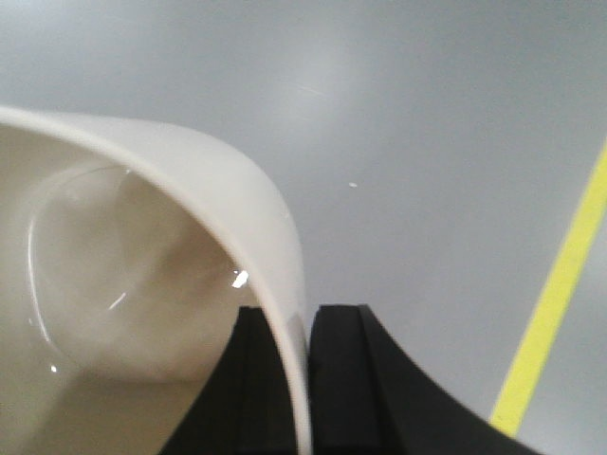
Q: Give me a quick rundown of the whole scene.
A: A smooth, off-white rounded object that looks like a cup or bowl fills the left side, very close to the camera, with its open inside visible. Behind it is a plain grey surface with a yellow stripe running diagonally down the right side. A dark, blurry shape, possibly part of the gripper, sits at the bottom edge.
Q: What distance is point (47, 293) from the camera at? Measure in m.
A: 0.17 metres.
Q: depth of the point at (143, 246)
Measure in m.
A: 0.17 metres.
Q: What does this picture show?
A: A close-up of an off-white, hollow, cup-like object over a grey surface with a yellow stripe, with a dark shape at the bottom edge.
